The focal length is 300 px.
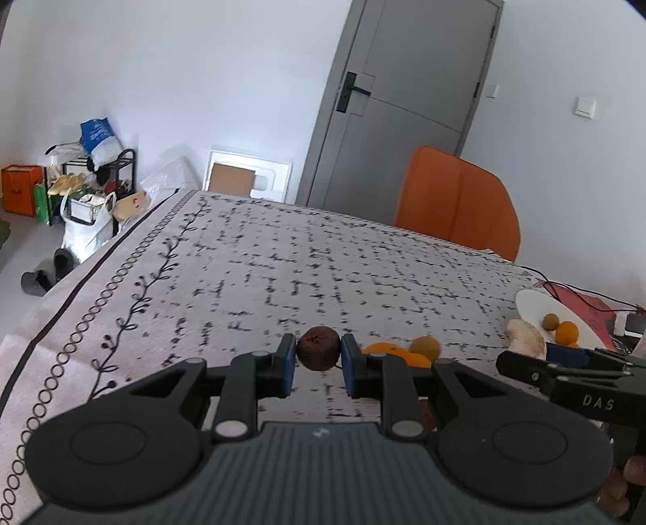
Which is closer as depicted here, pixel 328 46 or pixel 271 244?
pixel 271 244

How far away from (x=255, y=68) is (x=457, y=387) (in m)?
1.674

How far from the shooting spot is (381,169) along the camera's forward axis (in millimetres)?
1634

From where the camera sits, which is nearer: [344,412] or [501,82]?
[344,412]

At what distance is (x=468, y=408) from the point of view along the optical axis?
63mm

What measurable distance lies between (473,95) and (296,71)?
105.3 centimetres

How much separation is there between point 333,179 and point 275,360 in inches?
64.38

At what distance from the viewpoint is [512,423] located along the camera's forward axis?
0.053 meters

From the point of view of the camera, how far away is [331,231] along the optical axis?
42.5cm

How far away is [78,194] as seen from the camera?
3.810ft

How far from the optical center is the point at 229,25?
1.130 meters

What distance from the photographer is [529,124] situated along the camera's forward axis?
1.035 metres

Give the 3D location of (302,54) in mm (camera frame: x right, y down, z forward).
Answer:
(-94, -1119, 1269)

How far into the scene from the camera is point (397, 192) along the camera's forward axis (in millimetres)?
1709

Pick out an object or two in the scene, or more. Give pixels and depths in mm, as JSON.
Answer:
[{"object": "small brown round fruit", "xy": [318, 348], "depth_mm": 130}]

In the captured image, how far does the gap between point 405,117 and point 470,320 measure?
59.58 inches

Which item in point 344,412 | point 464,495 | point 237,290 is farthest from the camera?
point 237,290

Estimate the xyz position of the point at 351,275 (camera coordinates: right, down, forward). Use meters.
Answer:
(0.033, 0.006, 0.330)
